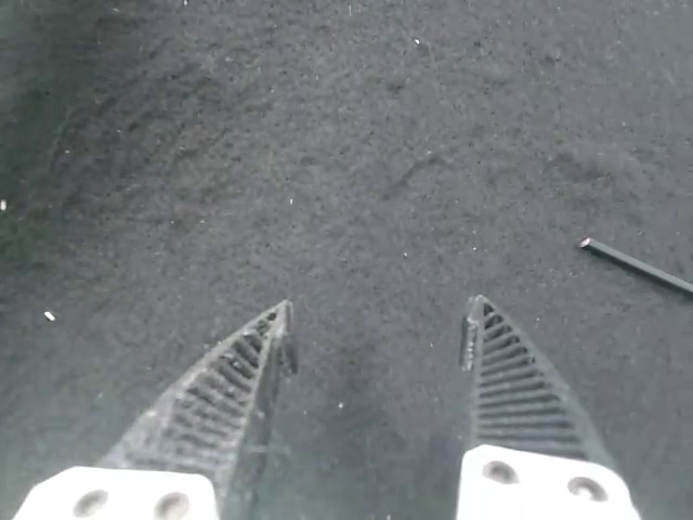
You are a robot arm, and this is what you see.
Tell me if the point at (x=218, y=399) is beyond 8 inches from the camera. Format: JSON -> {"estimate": false}
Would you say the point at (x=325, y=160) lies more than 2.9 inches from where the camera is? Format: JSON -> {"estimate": true}
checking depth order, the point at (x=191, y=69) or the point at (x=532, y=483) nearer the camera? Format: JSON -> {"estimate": "point at (x=532, y=483)"}
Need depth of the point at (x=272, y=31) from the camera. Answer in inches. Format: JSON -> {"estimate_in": 7.2}
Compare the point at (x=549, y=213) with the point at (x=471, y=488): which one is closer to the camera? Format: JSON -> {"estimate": "point at (x=471, y=488)"}
